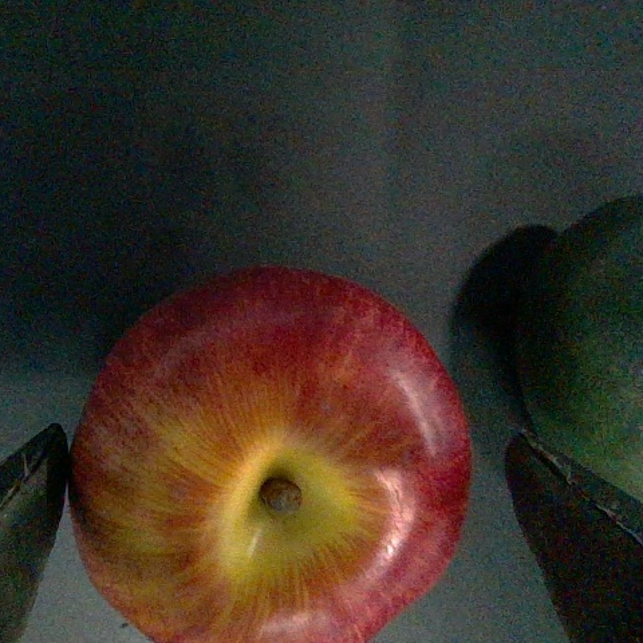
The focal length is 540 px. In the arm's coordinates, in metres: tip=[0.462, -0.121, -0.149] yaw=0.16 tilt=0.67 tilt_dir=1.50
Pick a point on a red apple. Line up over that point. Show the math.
Red apple: at (269, 457)
Going straight down, the gripper lands at: (284, 447)
Error right in the picture ≈ -0.005 m
Error up in the picture ≈ -0.001 m
Picture right, in the arm's axes = (cos(yaw), sin(yaw)) = (cos(0.16), sin(0.16)) = (0.987, 0.159)
Picture up, in the arm's axes = (-sin(yaw), cos(yaw)) = (-0.159, 0.987)
Move = error right · picture right + error up · picture up = -0.005 · (0.987, 0.159) + (-0.001) · (-0.159, 0.987) = (-0.005, -0.002) m
Goal = tip + move = (0.462, -0.121) + (-0.005, -0.002) = (0.457, -0.123) m
Distance to move = √((-0.005)² + (-0.002)²) = 0.005 m
Lined up before moving (within 0.02 m)? 0.005 < 0.02, so yes
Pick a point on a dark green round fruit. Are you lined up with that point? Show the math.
Dark green round fruit: at (598, 336)
Going straight down, the gripper lands at: (284, 447)
Error right in the picture ≈ 0.076 m
Error up in the picture ≈ 0.024 m
Picture right, in the arm's axes = (cos(yaw), sin(yaw)) = (cos(0.16), sin(0.16)) = (0.987, 0.159)
Picture up, in the arm's axes = (-sin(yaw), cos(yaw)) = (-0.159, 0.987)
Move = error right · picture right + error up · picture up = 0.076 · (0.987, 0.159) + 0.024 · (-0.159, 0.987) = (0.071, 0.036) m
Goal = tip + move = (0.462, -0.121) + (0.071, 0.036) = (0.533, -0.085) m
Distance to move = √(0.071² + 0.036²) = 0.080 m
Lined up (within 0.02 m)? 0.080 ≥ 0.02, so no
